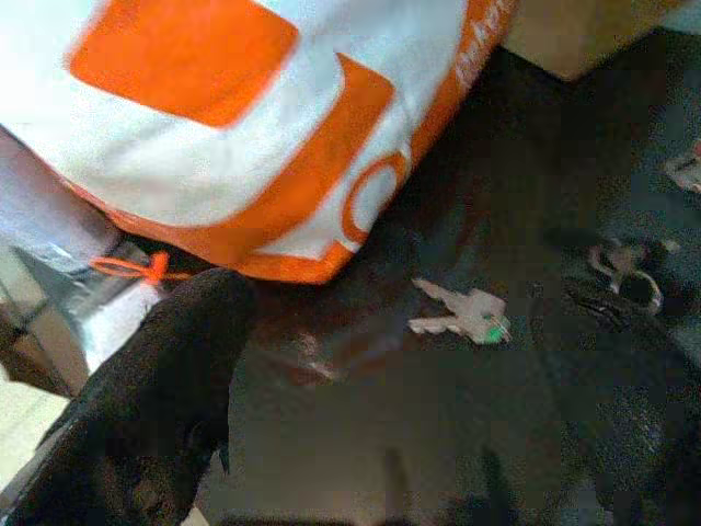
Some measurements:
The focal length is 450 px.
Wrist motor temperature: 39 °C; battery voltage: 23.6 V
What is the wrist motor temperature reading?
39 °C
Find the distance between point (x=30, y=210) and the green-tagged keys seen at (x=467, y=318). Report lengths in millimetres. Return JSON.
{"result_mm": 248}
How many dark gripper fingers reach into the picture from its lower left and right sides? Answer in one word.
Two
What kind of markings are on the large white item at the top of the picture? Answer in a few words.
Bold orange shapes and lettering
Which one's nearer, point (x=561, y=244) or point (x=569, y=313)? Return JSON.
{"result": "point (x=569, y=313)"}
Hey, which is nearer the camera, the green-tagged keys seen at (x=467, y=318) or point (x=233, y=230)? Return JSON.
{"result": "point (x=233, y=230)"}
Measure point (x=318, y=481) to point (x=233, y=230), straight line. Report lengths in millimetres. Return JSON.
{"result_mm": 138}
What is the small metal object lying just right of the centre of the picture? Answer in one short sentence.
It is a small bunch of keys.
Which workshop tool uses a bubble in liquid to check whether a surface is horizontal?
A spirit level
